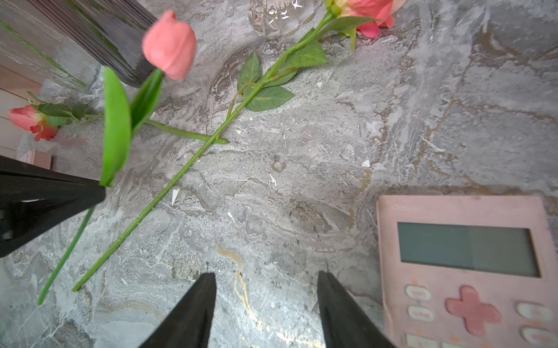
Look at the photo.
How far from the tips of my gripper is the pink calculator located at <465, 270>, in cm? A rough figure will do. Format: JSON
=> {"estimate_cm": 11}
